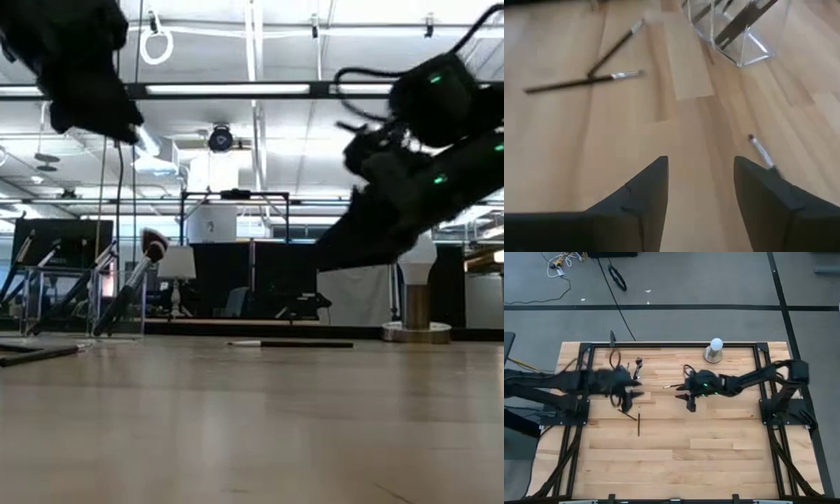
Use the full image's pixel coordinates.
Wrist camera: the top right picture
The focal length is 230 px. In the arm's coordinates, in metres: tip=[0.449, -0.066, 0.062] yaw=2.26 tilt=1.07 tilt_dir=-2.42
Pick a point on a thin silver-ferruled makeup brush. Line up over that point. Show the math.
Thin silver-ferruled makeup brush: pixel (761, 152)
Spot straight below the gripper: (703, 219)
Error right in the image ≈ 0.055 m
Error up in the image ≈ 0.056 m
Image right, in the arm's axes = (cos(yaw), sin(yaw)) = (cos(2.26), sin(2.26)) = (-0.636, 0.772)
Image up, in the arm's axes = (-sin(yaw), cos(yaw)) = (-0.772, -0.636)
Move = error right * image right + error up * image up = 0.055 * (-0.636, 0.772) + 0.056 * (-0.772, -0.636) = (-0.078, 0.007) m
Target = tip + move = (0.449, -0.066) + (-0.078, 0.007) = (0.371, -0.059) m
Length of the move = sqrt((-0.078)^2 + 0.007^2) = 0.078 m
Lined up already (within 0.02 m)? 0.078 >= 0.02, so no
